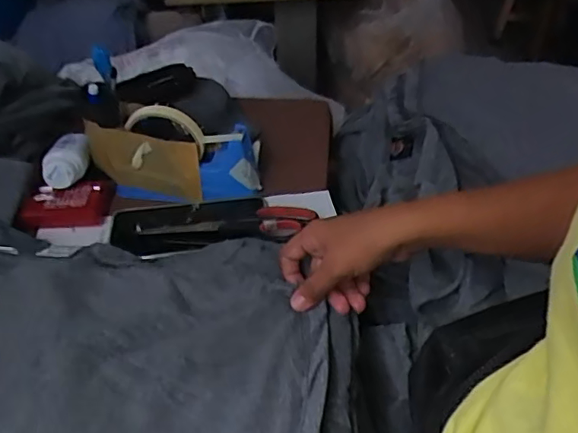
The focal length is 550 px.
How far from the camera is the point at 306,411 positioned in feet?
1.292

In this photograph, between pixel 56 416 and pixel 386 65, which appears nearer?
pixel 56 416

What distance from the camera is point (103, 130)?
57.8 centimetres

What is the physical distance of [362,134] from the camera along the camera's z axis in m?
0.749

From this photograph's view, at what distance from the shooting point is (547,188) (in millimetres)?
394

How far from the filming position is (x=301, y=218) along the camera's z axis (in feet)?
1.859

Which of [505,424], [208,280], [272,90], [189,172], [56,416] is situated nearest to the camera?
[505,424]

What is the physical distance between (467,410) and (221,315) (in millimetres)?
231

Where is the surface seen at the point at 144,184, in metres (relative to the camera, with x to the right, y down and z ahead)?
(-0.163, -0.037, 0.620)

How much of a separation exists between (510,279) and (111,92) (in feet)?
1.460

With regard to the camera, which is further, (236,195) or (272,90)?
(272,90)

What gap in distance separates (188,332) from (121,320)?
5.5 cm

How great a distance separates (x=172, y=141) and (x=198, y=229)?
0.096 m

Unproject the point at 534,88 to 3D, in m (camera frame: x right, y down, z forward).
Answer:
(0.336, -0.175, 0.748)

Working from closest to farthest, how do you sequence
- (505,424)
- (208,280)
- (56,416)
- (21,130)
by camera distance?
1. (505,424)
2. (56,416)
3. (208,280)
4. (21,130)

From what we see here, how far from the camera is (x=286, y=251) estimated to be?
1.592ft

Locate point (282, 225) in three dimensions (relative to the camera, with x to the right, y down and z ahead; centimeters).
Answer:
(-0.7, 0.9, 55.4)

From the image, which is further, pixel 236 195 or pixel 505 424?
pixel 236 195

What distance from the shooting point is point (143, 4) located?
6.070ft

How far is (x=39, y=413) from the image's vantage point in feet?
1.233

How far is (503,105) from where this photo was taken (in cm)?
73.4

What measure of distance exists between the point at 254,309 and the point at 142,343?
0.093 meters

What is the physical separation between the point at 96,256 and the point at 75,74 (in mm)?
533
